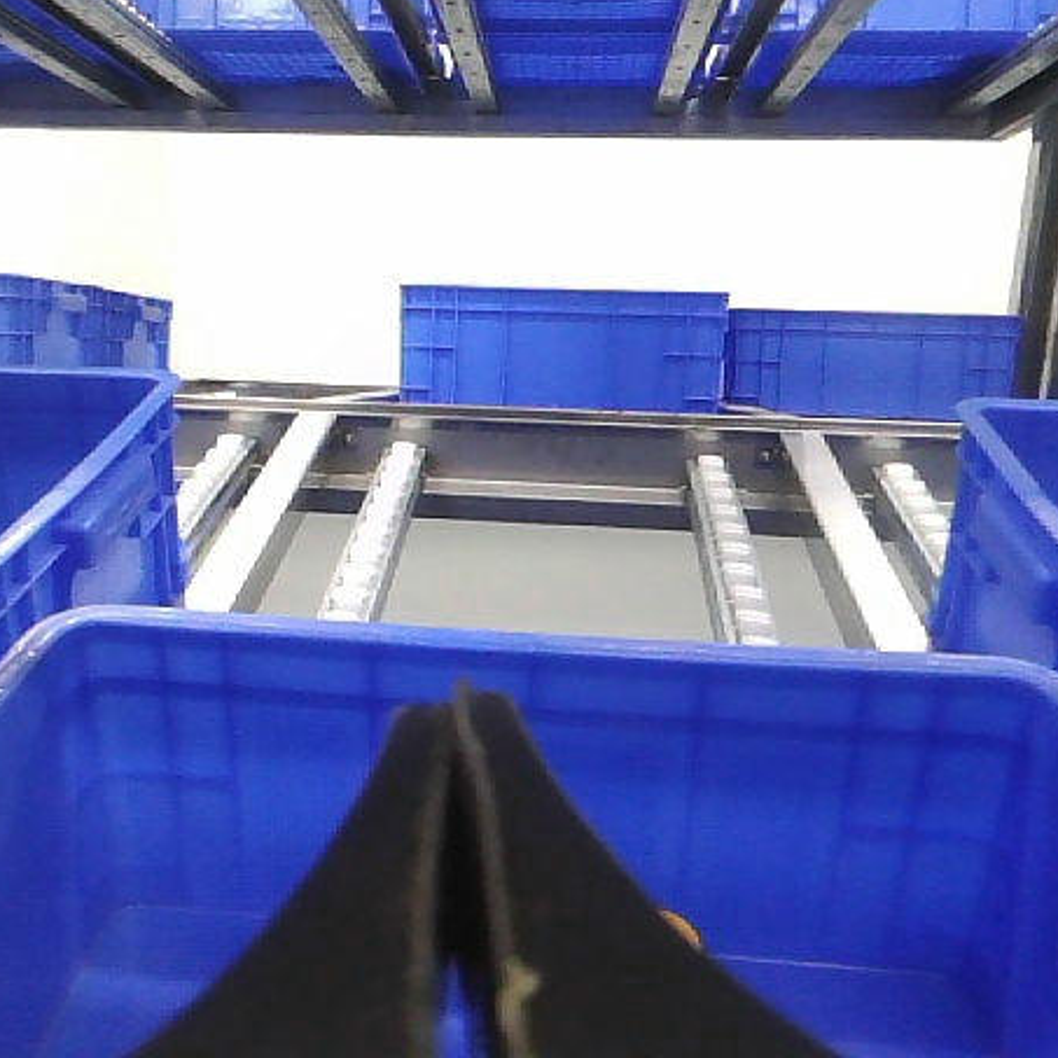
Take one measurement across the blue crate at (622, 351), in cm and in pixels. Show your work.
Physical size: about 41.7 cm
Edge pixels: (403, 345), (723, 352)
Size in the image = sqrt((723 - 403)^2 + (352 - 345)^2) = 320 px
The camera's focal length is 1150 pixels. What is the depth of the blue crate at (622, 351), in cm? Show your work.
Depth = focal length * physical size / size in the image = 1150 * 41.7 / 320 = 149.9 cm
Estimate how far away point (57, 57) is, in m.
1.772
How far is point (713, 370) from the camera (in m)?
1.497
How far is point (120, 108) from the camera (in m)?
2.108
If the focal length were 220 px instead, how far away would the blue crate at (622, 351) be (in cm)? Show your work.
Depth = focal length * physical size / size in the image = 220 * 41.7 / 320 = 28.7 cm
